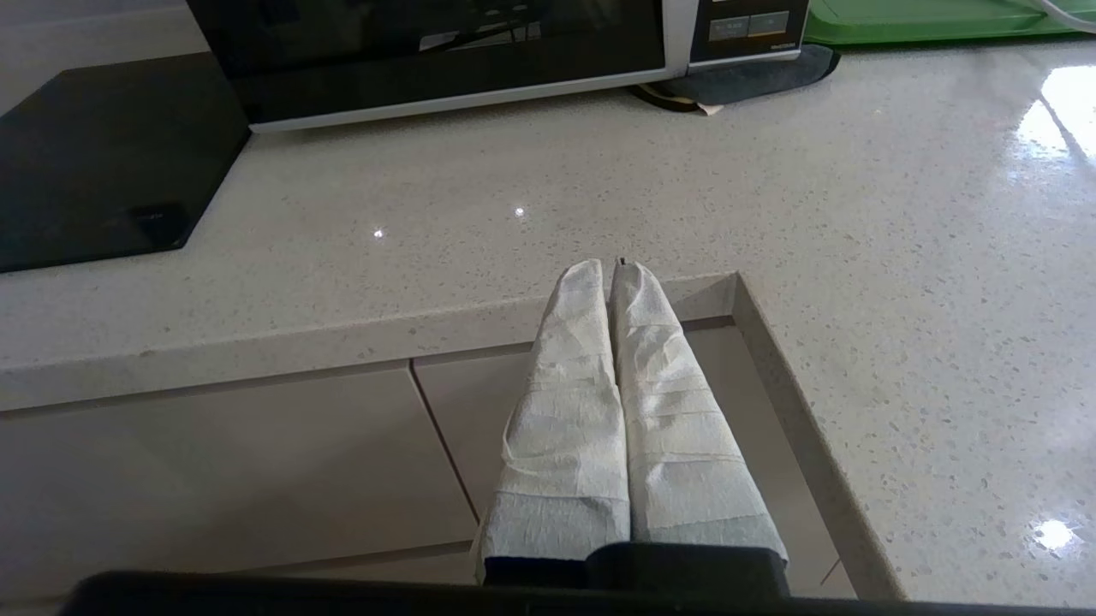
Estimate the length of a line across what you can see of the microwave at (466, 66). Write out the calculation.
Real span ≈ 41.0 cm
Edges: (220, 66), (722, 66)
Span in the image = 722 − 220 = 502 px
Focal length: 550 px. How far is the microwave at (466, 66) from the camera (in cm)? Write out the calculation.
Depth = focal length × real span / span in the image = 550 × 41.0 / 502 = 44.9 cm
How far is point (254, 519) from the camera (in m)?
0.45
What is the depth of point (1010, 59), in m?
0.48
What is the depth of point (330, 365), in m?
0.34
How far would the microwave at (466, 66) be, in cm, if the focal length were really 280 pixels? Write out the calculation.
Depth = focal length × real span / span in the image = 280 × 41.0 / 502 = 22.9 cm
